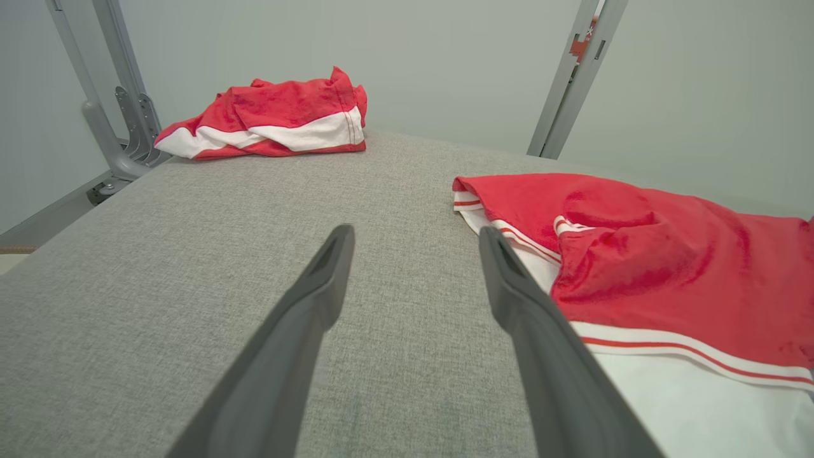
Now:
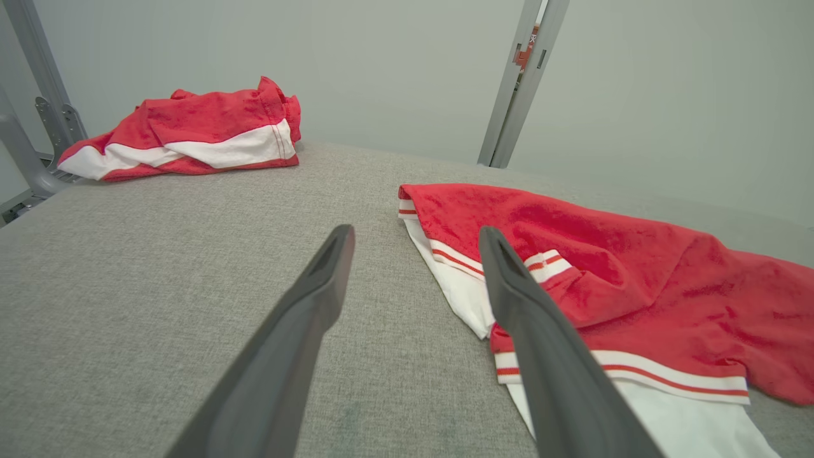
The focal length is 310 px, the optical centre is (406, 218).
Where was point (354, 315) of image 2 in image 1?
[431, 286]
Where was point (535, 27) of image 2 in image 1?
[594, 19]
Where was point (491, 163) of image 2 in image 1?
[542, 151]
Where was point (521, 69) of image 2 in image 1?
[578, 60]
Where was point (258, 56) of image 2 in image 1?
[318, 48]
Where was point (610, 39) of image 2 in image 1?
[677, 29]
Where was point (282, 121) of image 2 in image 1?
[354, 108]
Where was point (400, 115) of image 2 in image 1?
[451, 106]
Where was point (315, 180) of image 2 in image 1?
[382, 165]
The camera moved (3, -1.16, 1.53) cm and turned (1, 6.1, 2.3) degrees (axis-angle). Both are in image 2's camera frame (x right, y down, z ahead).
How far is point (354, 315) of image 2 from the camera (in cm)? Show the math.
In image 1: (431, 286)
Lens distortion: small
Corrected for the turn = (431, 286) rotated by (-1, -6.1, -2.3) degrees = (401, 291)
Parallax in x = 401 − 354 = 47 px
Pixels from centre = 401 − 406 = -5 px
Depth = (focal length × move right − pixels from centre × move ahead) / parallax = (310 × 3 − (-5) × 1.53) / 47 = (930 − (-7.65)) / 47 = 937.65 / 47 = 19.9 cm
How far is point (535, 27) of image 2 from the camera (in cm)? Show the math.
In image 1: (594, 19)
Lens distortion: small
Corrected for the turn = (594, 19) rotated by (-1, -6.1, -2.3) degrees = (542, 31)
Parallax in x = 542 − 535 = 7 px, too small to triangulate
Estimated depth ≈ 58.6 cm
